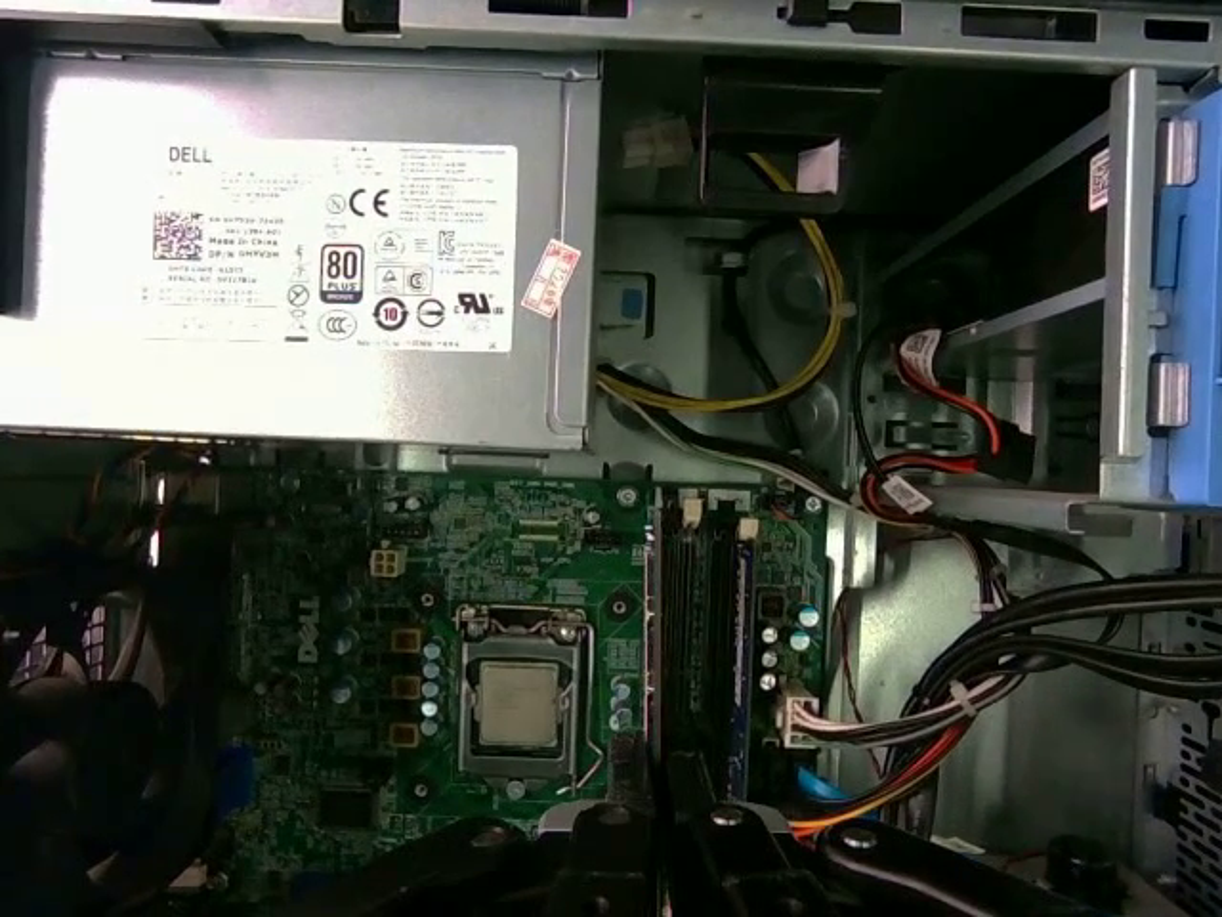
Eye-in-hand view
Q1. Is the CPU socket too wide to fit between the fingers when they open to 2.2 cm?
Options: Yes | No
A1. Yes

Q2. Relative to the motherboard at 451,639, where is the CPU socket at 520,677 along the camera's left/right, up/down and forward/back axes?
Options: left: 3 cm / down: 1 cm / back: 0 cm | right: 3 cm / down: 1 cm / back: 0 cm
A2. right: 3 cm / down: 1 cm / back: 0 cm

